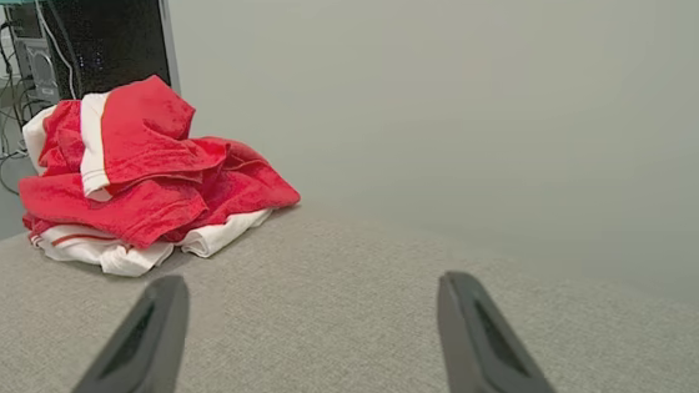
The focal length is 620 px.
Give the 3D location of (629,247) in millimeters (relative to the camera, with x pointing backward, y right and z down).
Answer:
(-673, 291, 53)

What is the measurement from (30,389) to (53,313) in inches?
3.00

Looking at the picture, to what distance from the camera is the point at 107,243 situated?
428 millimetres

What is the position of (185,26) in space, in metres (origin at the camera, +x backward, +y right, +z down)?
(-0.966, -0.260, -0.269)

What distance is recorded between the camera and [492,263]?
451 mm

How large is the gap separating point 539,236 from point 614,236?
0.268 feet

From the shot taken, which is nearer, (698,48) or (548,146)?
(698,48)

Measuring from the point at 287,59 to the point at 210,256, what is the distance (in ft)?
1.568

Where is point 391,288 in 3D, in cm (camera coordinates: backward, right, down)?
(-40.5, 2.6, 5.9)

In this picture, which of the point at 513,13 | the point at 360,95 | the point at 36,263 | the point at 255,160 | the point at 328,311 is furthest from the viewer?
the point at 360,95

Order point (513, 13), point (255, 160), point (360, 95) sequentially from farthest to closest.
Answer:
1. point (360, 95)
2. point (513, 13)
3. point (255, 160)

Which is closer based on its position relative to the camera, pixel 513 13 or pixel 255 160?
pixel 255 160

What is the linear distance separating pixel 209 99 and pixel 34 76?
36.59 inches

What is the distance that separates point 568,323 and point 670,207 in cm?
33.1

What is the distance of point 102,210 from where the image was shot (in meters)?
0.426

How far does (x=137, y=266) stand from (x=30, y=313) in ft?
0.237

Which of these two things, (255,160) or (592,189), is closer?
(255,160)

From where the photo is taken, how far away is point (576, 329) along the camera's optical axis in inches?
14.40

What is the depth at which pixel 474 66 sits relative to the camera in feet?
2.315

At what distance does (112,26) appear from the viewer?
5.321 feet

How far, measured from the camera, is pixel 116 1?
5.253ft

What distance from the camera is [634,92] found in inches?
24.41

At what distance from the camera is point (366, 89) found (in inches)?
31.57
